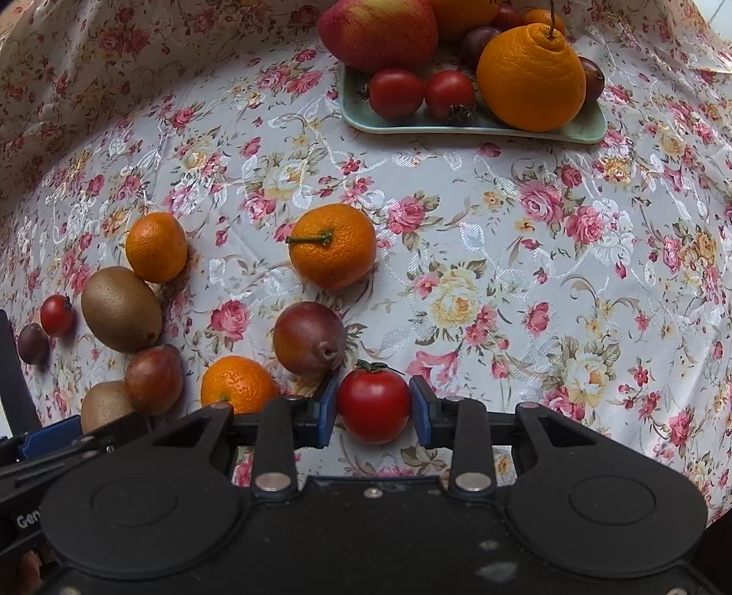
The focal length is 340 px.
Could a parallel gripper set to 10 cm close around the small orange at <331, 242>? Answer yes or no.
yes
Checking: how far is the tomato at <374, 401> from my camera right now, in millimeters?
121 mm
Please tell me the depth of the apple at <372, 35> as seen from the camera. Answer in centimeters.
15.2 cm
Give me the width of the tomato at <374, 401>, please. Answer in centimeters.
3.0 cm
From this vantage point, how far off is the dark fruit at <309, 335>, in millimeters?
146 mm
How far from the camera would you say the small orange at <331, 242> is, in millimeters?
151 mm
